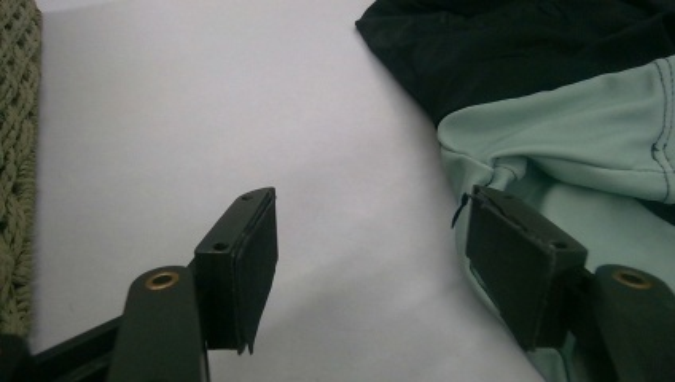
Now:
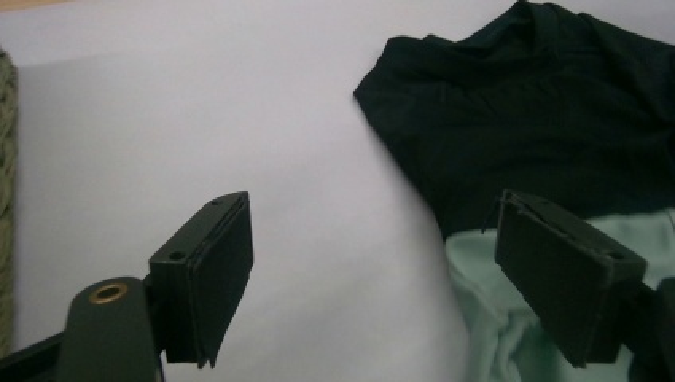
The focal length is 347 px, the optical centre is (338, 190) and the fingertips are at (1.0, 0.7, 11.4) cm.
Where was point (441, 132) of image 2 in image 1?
[437, 38]
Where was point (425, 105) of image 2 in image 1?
[425, 24]
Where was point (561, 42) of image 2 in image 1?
out of view
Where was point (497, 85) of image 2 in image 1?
[498, 10]
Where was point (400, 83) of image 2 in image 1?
[401, 13]
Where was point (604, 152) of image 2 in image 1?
[601, 45]
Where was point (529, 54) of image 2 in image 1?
out of view
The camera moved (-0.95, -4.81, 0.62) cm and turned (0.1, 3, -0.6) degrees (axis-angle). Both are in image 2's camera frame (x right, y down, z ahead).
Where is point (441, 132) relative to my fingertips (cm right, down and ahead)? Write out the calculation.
Same point in image 1: (437, 38)
Lens distortion: small
With the camera's turn undone = (437, 38) rotated by (-0.1, -3, 0.6) degrees = (419, 42)
Disparity in y = 42 - 132 = -90 px
Pixels from centre = 42 - 190 = -148 px
Depth = (focal length * move down - pixels from centre * move ahead) / disparity = (347 * (-4.81) - (-148) * 0.62) / (-90) = (-1669.07 - (-91.76)) / (-90) = -1577.31 / (-90) = 17.5 cm
Right of the camera = (x - centre x) * depth / focal length = (441 - 338) * 17.5 / 347 = 5.2 cm
Down from the camera = (y - centre y) * depth / focal length = (132 - 190) * 17.5 / 347 = -2.9 cm
From the fingertips = (right, down, depth) - fingertips = (5.2, -2.9, 17.5) - (1.0, 0.7, 11.4) = (4.2, -3.6, 6.1) cm
If I closed now, would that point be between the fingertips? no
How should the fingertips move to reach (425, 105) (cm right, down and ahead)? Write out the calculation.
Same point in image 1: (425, 24)
Lens distortion: small
With the camera's turn undone = (425, 24) rotated by (-0.1, -3, 0.6) degrees = (408, 28)
Disparity in y = 28 - 105 = -77 px
Pixels from centre = 28 - 190 = -162 px
Depth = (focal length * move down - pixels from centre * move ahead) / disparity = (347 * (-4.81) - (-162) * 0.62) / (-77) = (-1669.07 - (-100.44)) / (-77) = -1568.63 / (-77) = 20.4 cm
Right of the camera = (x - centre x) * depth / focal length = (425 - 338) * 20.4 / 347 = 5.1 cm
Down from the camera = (y - centre y) * depth / focal length = (105 - 190) * 20.4 / 347 = -5.0 cm
From the fingertips = (right, down, depth) - fingertips = (5.1, -5.0, 20.4) - (1.0, 0.7, 11.4) = (4.1, -5.7, 9.0) cm
If I closed now, would that point be between the fingertips? no
